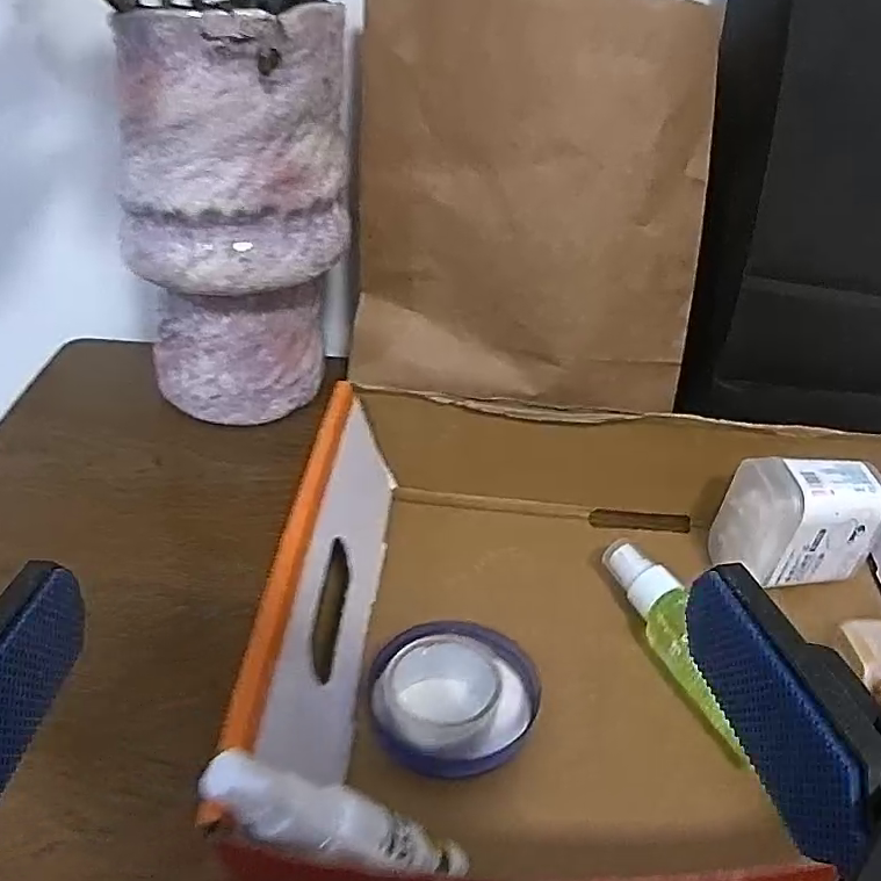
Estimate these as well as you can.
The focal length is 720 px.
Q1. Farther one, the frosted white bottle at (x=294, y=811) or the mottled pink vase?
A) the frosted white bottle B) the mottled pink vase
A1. B) the mottled pink vase

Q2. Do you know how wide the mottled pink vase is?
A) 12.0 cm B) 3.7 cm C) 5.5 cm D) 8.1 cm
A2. A) 12.0 cm

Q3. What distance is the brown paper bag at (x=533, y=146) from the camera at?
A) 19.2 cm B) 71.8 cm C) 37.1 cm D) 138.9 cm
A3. C) 37.1 cm

